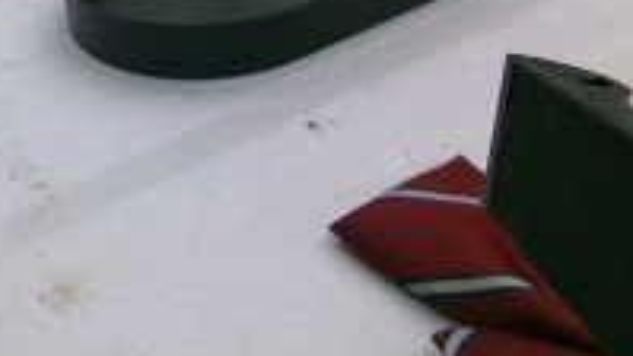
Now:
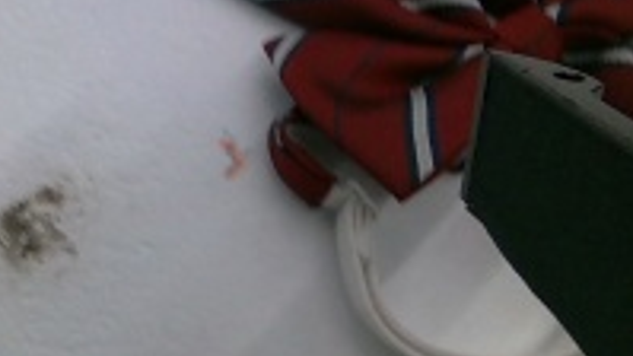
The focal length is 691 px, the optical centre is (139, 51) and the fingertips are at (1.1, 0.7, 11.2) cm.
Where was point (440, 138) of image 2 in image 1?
out of view
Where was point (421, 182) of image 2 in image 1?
out of view
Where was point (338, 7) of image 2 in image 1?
[509, 306]
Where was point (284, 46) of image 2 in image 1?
[455, 338]
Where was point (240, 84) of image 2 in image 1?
out of view
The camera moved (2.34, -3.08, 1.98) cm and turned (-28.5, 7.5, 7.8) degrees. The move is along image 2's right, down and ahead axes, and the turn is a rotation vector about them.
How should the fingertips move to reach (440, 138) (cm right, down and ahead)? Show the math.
Match in image 1: out of view, so can't triangulate
Estimated depth ≈ 16.6 cm
Right of the camera = (x - centre x) · depth / focal length = (440 - 139) · 16.6 / 691 = 7.2 cm
Down from the camera = (y - centre y) · depth / focal length = (138 - 51) · 16.6 / 691 = 2.1 cm
Offset = (right, down, depth) - fingertips = (7.2, 2.1, 16.6) - (1.1, 0.7, 11.2) = (6.1, 1.4, 5.4) cm
Between the fingers? no
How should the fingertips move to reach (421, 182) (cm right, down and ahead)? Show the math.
Match in image 1: out of view, so can't triangulate
Estimated depth ≈ 15.9 cm
Right of the camera = (x - centre x) · depth / focal length = (421 - 139) · 15.9 / 691 = 6.5 cm
Down from the camera = (y - centre y) · depth / focal length = (182 - 51) · 15.9 / 691 = 3.0 cm
Offset = (right, down, depth) - fingertips = (6.5, 3.0, 15.9) - (1.1, 0.7, 11.2) = (5.4, 2.3, 4.7) cm
Between the fingers? no
